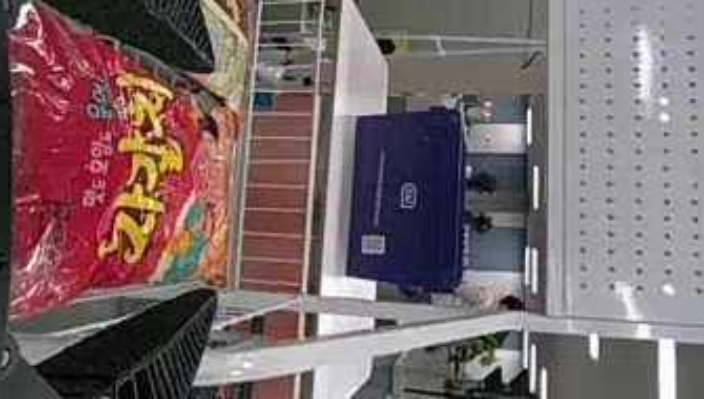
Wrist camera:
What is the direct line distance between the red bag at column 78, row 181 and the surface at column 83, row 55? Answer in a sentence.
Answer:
Going straight from the red bag at column 78, row 181 to the surface at column 83, row 55 covers 0.078 m.
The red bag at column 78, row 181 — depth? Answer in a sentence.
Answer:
The camera is separated from the red bag at column 78, row 181 by 0.270 m.
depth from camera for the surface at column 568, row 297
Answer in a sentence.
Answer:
The z-distance from the camera to the surface at column 568, row 297 is 0.413 m.
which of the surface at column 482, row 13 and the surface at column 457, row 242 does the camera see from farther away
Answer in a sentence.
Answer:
Checking the surface at column 482, row 13 against the surface at column 457, row 242, the farther from the camera turns out to be the surface at column 482, row 13.
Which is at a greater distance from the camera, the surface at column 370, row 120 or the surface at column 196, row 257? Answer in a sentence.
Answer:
Seen from the camera, of the surface at column 370, row 120 and the surface at column 196, row 257 the further one is the surface at column 370, row 120.
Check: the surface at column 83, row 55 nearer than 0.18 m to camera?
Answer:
nope
